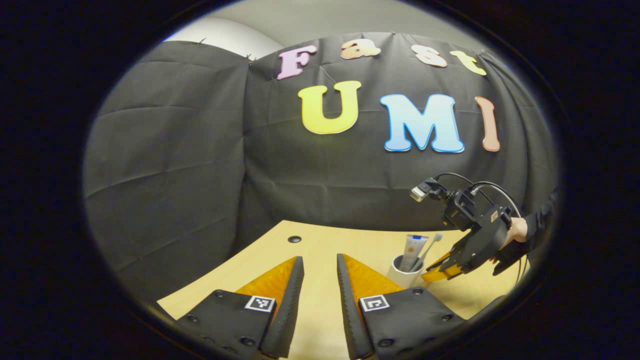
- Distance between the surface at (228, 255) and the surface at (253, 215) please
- 16.1 in
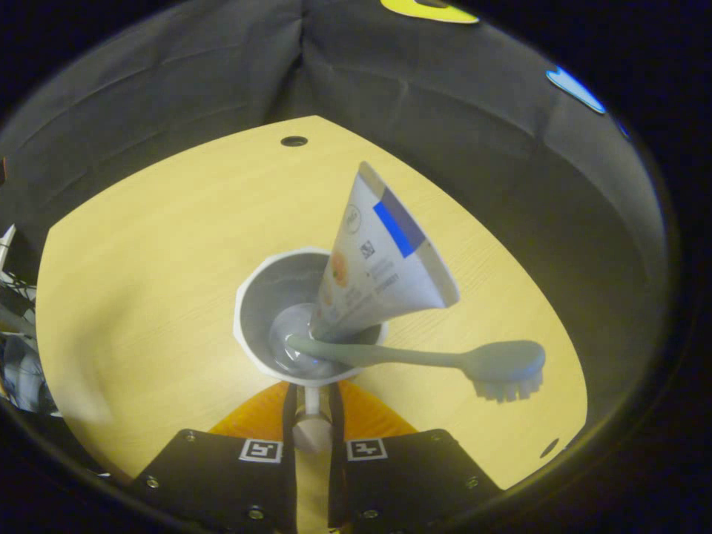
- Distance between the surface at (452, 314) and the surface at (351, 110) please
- 20.7 in
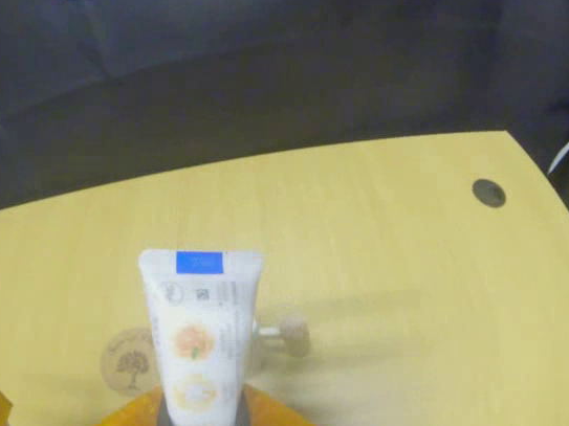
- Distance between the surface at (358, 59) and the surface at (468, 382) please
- 19.5 in
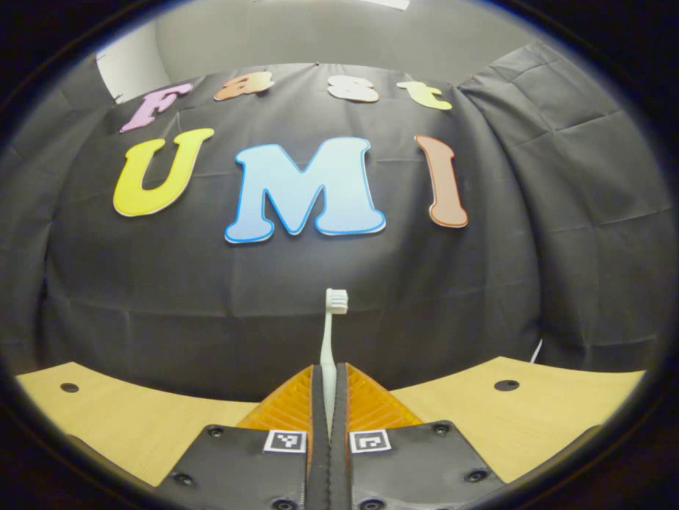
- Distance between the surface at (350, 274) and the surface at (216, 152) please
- 22.6 in
